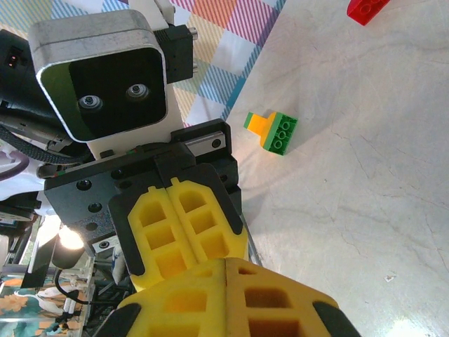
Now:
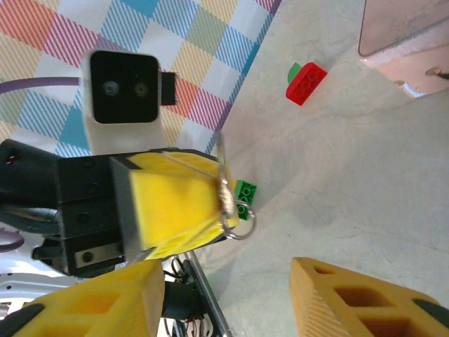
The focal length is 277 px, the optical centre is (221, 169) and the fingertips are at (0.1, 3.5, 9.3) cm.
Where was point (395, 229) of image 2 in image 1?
[447, 199]
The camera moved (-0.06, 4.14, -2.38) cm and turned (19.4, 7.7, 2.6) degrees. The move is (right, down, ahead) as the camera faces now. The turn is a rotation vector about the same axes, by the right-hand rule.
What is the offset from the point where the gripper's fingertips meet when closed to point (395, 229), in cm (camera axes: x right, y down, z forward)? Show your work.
Match in image 1: (447, 199)
Lens distortion: small
Corrected for the turn = (447, 199) rotated by (-19.4, -7.7, -2.6) degrees = (410, 283)
Shift in y = 283 - 229 = 54 px
Pixels from centre = 283 - 169 = 114 px
Depth = (focal length × move down - pixels from centre × move ahead) / shift = (277 × 4.14 - 114 × (-2.38)) / 54 = (1146.78 - (-271.32)) / 54 = 1418.1 / 54 = 26.3 cm
Right of the camera ≈ 16.8 cm
Down from the camera ≈ 5.7 cm
Offset = (right, down, depth) - fingertips = (16.8, 5.7, 26.3) - (0.1, 3.5, 9.3) = (16.7, 2.2, 17.0) cm
Between the fingers? no
